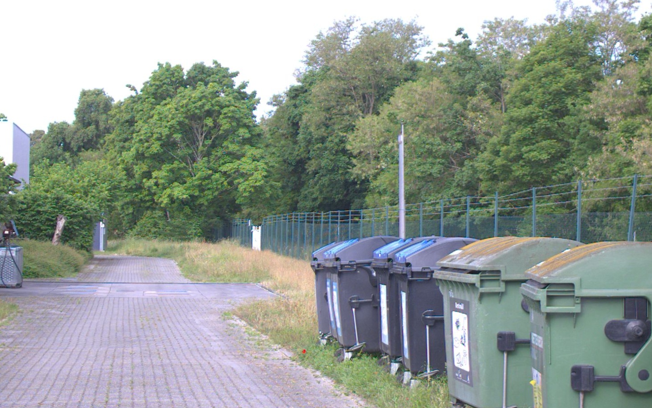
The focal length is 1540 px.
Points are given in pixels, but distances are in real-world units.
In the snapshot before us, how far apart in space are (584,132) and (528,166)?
536cm

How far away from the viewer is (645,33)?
228ft

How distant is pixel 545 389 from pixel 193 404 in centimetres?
538

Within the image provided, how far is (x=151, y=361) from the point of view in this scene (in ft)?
61.1

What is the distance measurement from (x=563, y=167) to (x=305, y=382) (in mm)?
52461

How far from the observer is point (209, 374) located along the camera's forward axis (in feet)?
54.7

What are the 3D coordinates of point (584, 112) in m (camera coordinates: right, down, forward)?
(10.72, -3.78, 63.95)

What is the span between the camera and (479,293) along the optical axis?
10547mm

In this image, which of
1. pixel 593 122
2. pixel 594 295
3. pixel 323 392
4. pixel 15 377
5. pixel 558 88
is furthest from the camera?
pixel 558 88

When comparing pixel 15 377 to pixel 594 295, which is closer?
pixel 594 295

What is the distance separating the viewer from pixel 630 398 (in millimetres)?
7708

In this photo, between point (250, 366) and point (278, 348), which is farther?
point (278, 348)

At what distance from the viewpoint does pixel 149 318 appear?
29162 millimetres

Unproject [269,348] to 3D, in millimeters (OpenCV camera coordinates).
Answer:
(-809, 2027, 21742)

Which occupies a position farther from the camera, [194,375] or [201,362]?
[201,362]

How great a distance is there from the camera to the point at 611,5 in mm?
73586

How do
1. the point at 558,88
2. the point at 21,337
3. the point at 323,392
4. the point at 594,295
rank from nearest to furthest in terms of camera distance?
the point at 594,295, the point at 323,392, the point at 21,337, the point at 558,88

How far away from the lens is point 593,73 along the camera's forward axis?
68723 mm

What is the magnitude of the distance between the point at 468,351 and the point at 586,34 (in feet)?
201

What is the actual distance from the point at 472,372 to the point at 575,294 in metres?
3.16

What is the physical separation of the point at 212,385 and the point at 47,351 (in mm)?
5636

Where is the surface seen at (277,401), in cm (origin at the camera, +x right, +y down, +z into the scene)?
(-45, 180, 1405)

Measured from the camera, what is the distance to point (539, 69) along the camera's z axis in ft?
238
